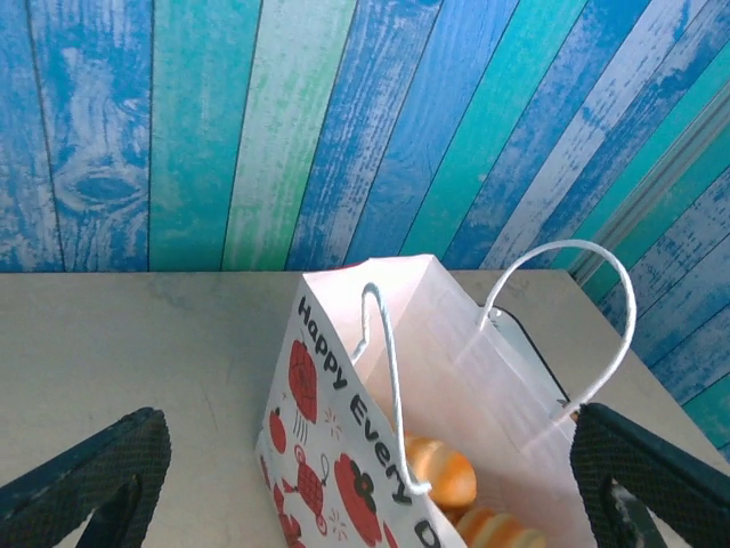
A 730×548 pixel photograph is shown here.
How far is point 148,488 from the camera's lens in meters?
0.09

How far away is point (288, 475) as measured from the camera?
35.9 centimetres

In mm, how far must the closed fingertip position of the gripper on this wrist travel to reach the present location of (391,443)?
142

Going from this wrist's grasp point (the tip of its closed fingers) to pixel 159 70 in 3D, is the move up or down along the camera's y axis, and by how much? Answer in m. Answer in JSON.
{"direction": "up", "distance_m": 0.236}

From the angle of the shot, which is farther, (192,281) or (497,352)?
(192,281)

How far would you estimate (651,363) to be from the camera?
84.1cm

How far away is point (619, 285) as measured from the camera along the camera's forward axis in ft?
2.96

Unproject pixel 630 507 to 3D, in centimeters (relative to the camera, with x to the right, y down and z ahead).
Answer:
(4.8, 4.3, 8.1)

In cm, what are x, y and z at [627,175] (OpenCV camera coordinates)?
(47.7, -18.1, 80.7)

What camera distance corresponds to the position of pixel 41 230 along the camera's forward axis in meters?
0.51

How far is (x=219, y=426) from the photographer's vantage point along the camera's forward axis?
46.6 cm

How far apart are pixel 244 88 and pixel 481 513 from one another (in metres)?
0.45

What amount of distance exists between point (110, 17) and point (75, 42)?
1.55 inches

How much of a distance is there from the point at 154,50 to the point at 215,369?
33.7cm

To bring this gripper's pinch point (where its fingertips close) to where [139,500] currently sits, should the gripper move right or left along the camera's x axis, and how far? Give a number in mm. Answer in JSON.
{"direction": "left", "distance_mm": 44}

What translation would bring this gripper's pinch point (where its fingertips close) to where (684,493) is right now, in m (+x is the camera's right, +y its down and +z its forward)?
(0.044, -0.002, -0.033)

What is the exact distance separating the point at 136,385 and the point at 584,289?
0.88 metres

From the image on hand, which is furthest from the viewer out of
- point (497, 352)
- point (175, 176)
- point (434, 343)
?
point (175, 176)

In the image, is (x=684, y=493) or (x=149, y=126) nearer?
(x=684, y=493)

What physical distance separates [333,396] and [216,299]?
0.36m

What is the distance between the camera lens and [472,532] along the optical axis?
0.26m

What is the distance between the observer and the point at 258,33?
0.45 metres

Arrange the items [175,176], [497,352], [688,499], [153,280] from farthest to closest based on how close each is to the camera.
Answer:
1. [153,280]
2. [175,176]
3. [497,352]
4. [688,499]

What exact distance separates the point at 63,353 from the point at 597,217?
2.933 feet

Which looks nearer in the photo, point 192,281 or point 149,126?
point 149,126

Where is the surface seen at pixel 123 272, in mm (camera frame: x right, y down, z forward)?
(-322, -3, 586)

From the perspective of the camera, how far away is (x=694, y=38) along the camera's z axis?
0.63m
